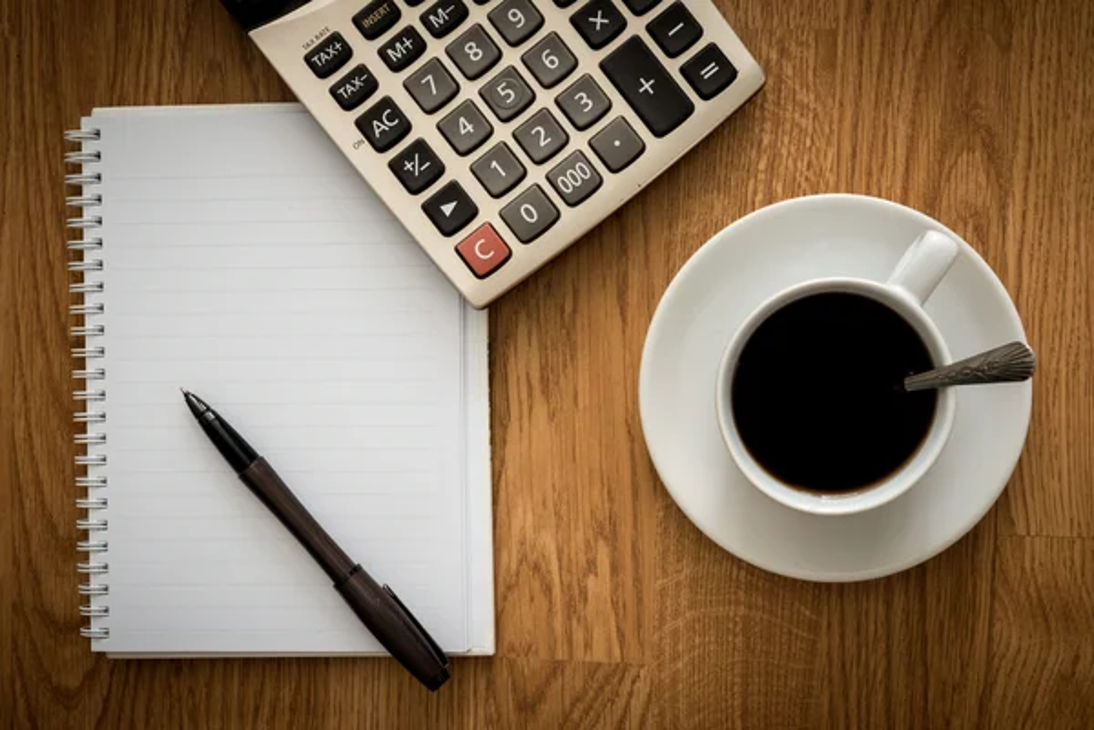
The white saucer closer than 40 inches to the lens? True or false?
=> True
Find the depth of the plus key located at (648, 86). Report lengths in inches.
=> 22.9 inches
How far into the scene is the coffee cup, counting from the camera (inches)?
=> 22.1 inches
Tell me the distance from the viewpoint to the pen. Report lengths in inches.
=> 23.7 inches
In three-dimensional space, how far apart are the metal spoon located at (980, 369) and the plus key located at (648, 86) (inches)?
=> 6.5 inches
Seen from the camera, which is farther off, the metal spoon or the surface at (106, 360)?
=> The surface at (106, 360)
What's the depth to the surface at (950, 612) (inches)?
=> 23.7 inches
How far from the coffee cup located at (839, 387) is the notebook located at (274, 362) (inches)?
=> 8.5 inches
